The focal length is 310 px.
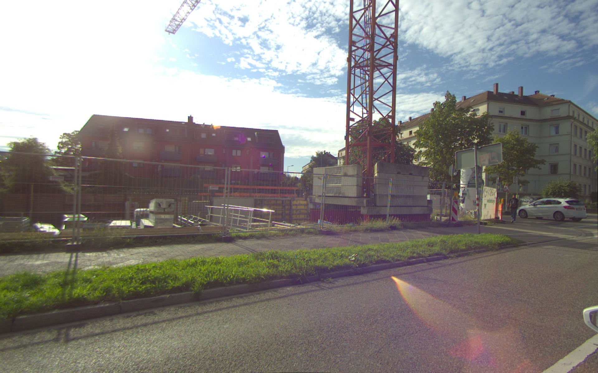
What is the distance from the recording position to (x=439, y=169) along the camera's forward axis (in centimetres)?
2466

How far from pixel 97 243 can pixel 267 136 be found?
53.9m

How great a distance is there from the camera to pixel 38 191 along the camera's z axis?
107ft

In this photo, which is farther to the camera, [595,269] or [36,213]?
[36,213]

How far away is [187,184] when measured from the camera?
43.7 meters

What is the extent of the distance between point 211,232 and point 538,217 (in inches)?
973

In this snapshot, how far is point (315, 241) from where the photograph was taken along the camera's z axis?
28.3 feet

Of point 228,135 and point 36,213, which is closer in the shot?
point 36,213

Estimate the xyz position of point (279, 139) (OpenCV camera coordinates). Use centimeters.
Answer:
(-442, -956, 6148)

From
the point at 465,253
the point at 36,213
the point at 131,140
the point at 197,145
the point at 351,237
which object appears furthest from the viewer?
the point at 197,145

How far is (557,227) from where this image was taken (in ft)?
51.1

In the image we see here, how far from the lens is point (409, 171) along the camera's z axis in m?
16.2

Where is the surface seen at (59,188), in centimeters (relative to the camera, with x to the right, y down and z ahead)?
(-2736, -7, 3475)

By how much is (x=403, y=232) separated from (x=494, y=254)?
3.26 meters

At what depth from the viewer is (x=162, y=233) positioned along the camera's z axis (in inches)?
310

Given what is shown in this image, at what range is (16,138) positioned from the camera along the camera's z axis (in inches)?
1327

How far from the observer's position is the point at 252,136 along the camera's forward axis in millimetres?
60279

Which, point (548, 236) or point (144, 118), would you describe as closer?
point (548, 236)

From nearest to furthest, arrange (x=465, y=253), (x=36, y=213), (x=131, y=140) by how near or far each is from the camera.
(x=465, y=253) < (x=36, y=213) < (x=131, y=140)

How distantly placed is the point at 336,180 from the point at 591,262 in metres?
10.6

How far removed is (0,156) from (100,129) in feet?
66.5

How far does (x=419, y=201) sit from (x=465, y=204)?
7453mm

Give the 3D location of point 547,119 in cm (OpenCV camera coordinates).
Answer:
(3992, -1084, 4973)
